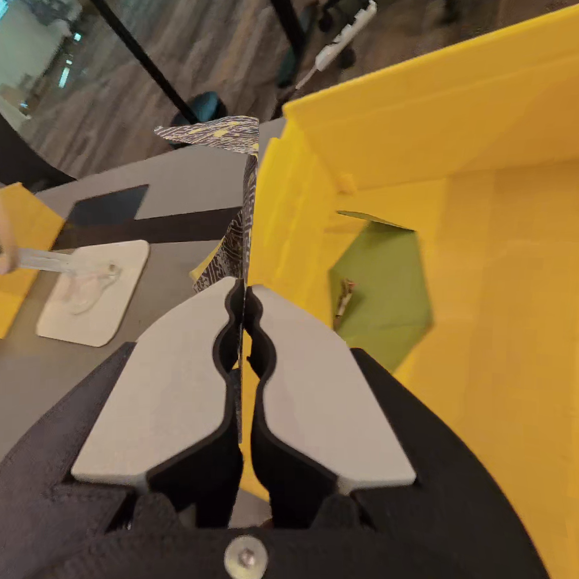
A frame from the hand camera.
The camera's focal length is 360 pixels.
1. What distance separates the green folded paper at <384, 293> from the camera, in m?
0.296 meters.
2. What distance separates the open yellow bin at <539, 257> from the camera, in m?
0.264 meters.
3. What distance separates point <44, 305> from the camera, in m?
0.577 meters.
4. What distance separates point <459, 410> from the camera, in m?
0.240 meters.
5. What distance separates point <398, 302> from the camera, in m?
0.287 meters.
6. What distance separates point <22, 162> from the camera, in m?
1.187 meters.
